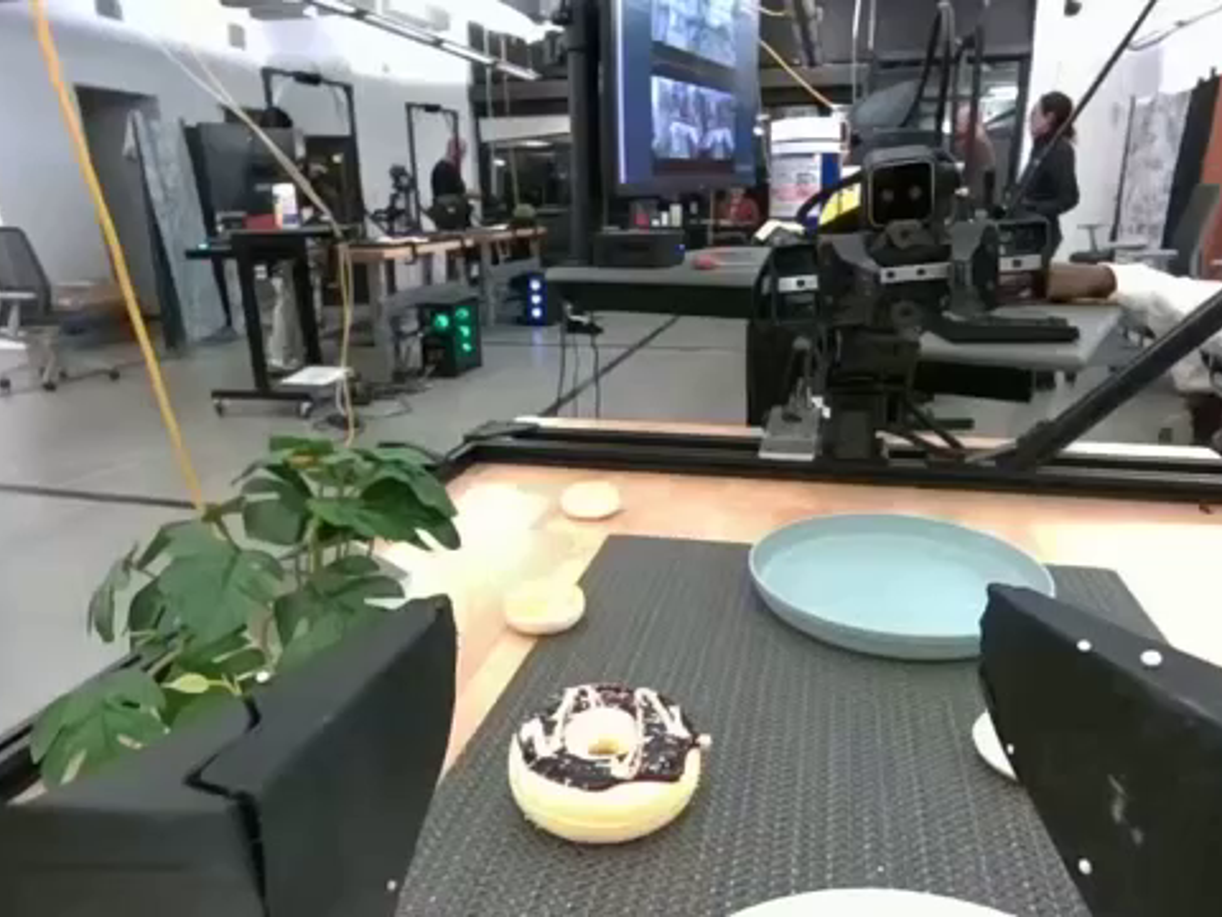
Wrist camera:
Q: teleop here, will the donut at (609, 750) fit between the pads at 5 cm open? (yes/no)
A: No
Q: What distance separates the donut at (609, 750) from the potted green plant at (253, 584), in centimeters? Answer in a sentence.
A: It's about 17.1 cm.
